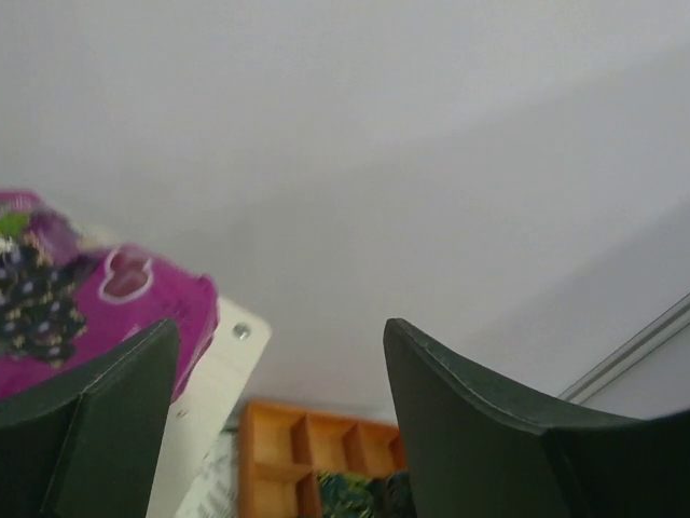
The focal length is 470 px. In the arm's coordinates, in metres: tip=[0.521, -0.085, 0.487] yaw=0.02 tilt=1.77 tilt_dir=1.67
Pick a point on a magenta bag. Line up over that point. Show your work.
Magenta bag: at (26, 304)
Spot straight below the gripper: (185, 500)
Error right in the picture ≈ -0.090 m
Error up in the picture ≈ 0.036 m
Picture right, in the arm's axes = (cos(yaw), sin(yaw)) = (cos(0.02), sin(0.02)) = (1.000, 0.020)
Picture up, in the arm's axes = (-sin(yaw), cos(yaw)) = (-0.020, 1.000)
Move = error right × picture right + error up × picture up = -0.090 × (1.000, 0.020) + 0.036 × (-0.020, 1.000) = (-0.091, 0.034) m
New position = tip + move = (0.521, -0.085) + (-0.091, 0.034) = (0.430, -0.051) m
Length of the move = √((-0.091)² + 0.034²) = 0.097 m
Lined up before moving (within 0.02 m)? 0.097 ≥ 0.02, so no
